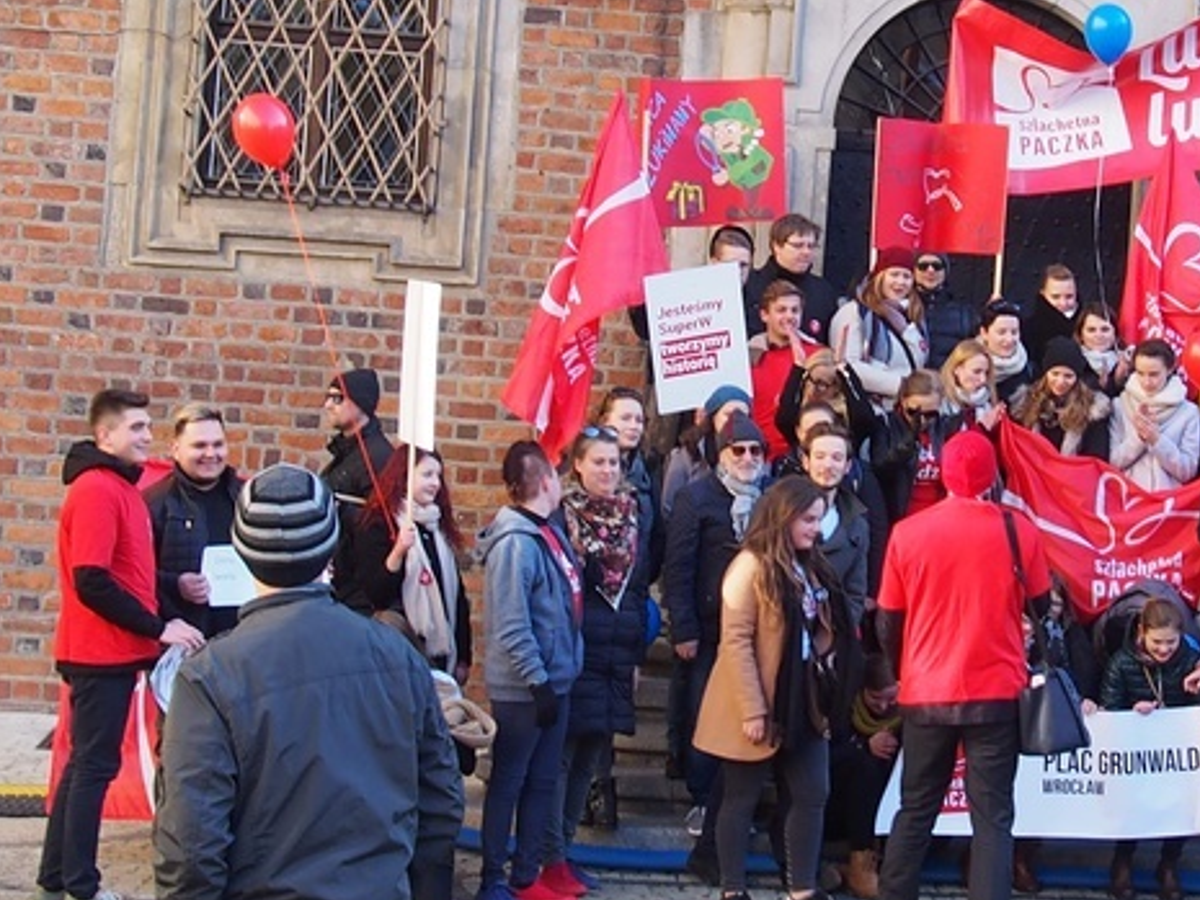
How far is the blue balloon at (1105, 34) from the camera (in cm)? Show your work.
Opposite edges: (1107, 2), (1107, 65)
Real size ≈ 28.4 cm
Size in the image = 65 − 2 = 63 px
Focal length ≈ 2550 px
Distance from the camera = focal length × real size ÷ size in the image = 2550 × 28.4 ÷ 63 = 1149.5 cm
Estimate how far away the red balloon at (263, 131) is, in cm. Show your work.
Opposite edges: (267, 92), (267, 170)
Real size ≈ 32.4 cm
Size in the image = 170 − 92 = 78 px
Distance from the camera = focal length × real size ÷ size in the image = 2550 × 32.4 ÷ 78 = 1059.2 cm
